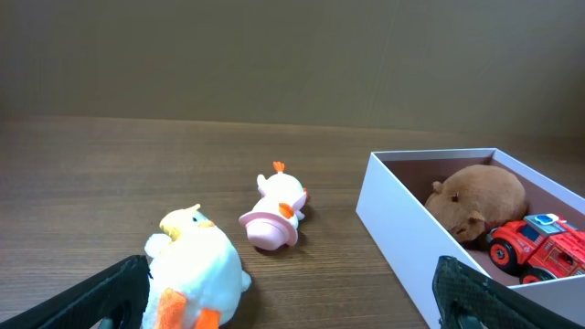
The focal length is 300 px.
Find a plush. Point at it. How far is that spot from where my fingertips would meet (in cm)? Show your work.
Where the fingertips would meet: pixel (290, 270), depth ≈ 9.5 cm
Plush: pixel (478, 200), depth ≈ 31.9 cm
Ahead = object depth - fingertip depth = 31.9 - 9.5 = 22.4 cm
Right of the fingertips ≈ 20.1 cm
Down from the fingertips ≈ 0.4 cm
Distance = √(ahead² + right² + down²) = √(22.4² + 20.1² + 0.4²) = 30.1 cm
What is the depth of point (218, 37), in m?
0.53
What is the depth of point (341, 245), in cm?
34.2
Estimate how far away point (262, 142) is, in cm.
55.0
